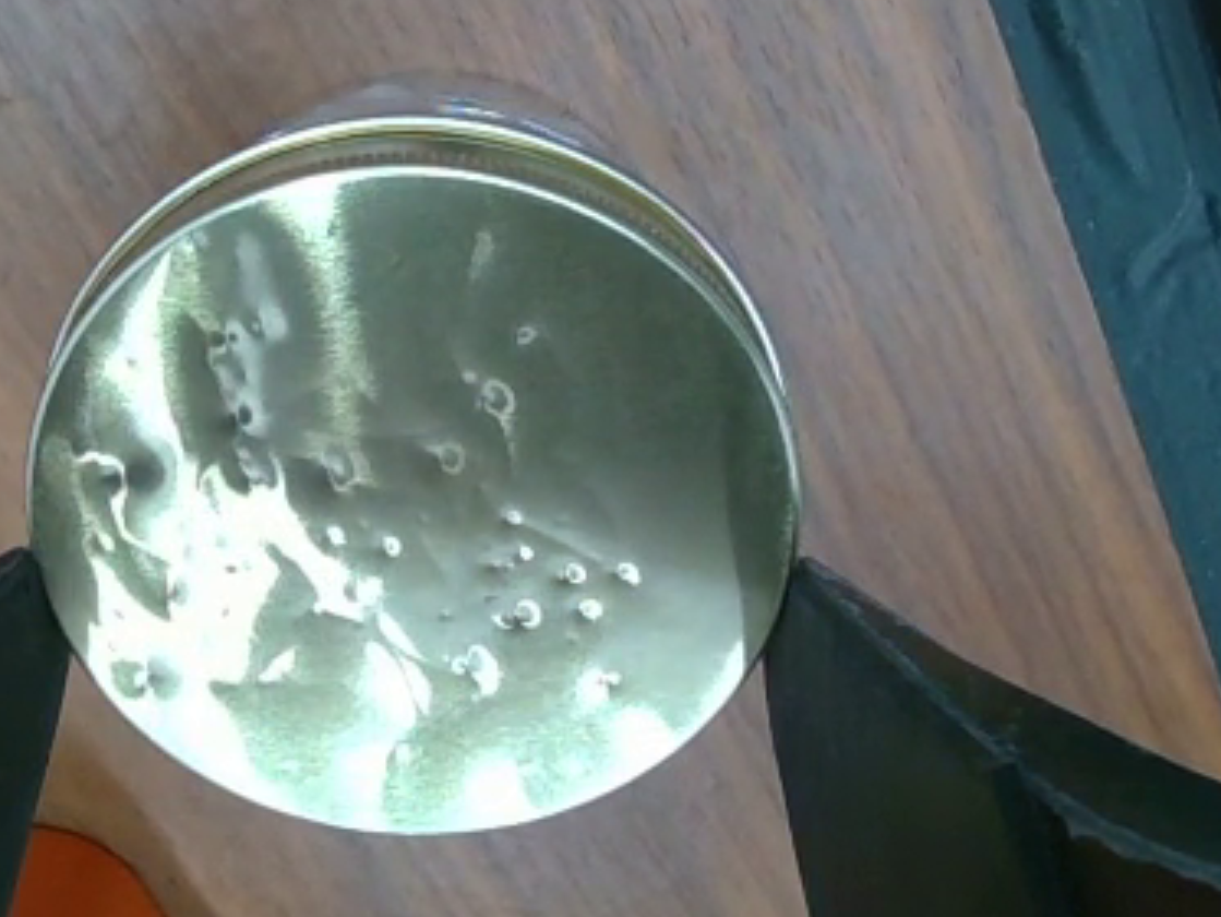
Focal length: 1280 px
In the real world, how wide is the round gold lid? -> ~2.9 in
